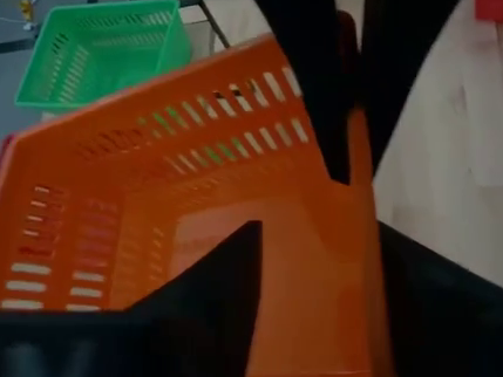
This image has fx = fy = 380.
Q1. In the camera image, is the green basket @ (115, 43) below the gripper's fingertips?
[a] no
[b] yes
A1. [a] no

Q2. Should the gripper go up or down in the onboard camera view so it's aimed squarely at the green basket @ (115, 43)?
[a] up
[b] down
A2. [a] up

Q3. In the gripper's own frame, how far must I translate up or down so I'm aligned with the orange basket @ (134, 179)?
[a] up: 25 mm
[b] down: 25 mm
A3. [b] down: 25 mm

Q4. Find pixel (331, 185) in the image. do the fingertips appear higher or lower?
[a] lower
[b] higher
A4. [a] lower

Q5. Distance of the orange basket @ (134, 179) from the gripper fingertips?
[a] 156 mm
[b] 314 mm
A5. [a] 156 mm

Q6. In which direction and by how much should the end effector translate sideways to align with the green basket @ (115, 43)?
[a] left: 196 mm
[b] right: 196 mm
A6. [a] left: 196 mm

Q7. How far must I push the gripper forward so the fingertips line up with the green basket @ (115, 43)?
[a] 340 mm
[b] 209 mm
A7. [a] 340 mm

